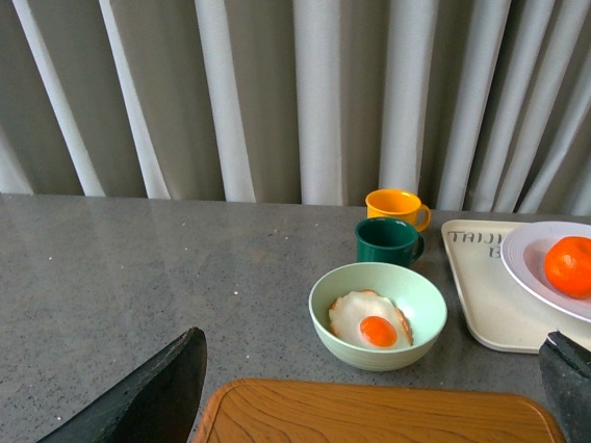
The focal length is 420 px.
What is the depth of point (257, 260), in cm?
55.6
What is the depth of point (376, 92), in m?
0.620
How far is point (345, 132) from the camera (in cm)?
62.7
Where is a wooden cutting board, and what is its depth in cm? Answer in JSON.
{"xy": [274, 439], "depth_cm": 32.3}
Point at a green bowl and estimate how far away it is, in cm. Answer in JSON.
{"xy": [412, 293], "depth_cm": 44.2}
